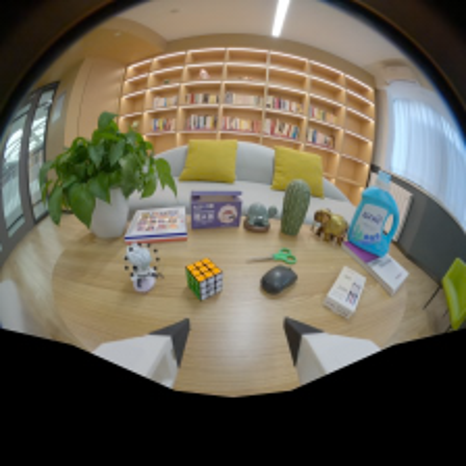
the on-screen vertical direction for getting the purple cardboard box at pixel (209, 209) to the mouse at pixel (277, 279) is down
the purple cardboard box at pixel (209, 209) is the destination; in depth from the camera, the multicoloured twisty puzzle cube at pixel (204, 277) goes farther
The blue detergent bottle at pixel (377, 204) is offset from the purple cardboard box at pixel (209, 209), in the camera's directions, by 0.522 metres to the right, 0.014 metres up and 0.130 metres back.
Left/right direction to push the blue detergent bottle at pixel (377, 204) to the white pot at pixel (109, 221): left.
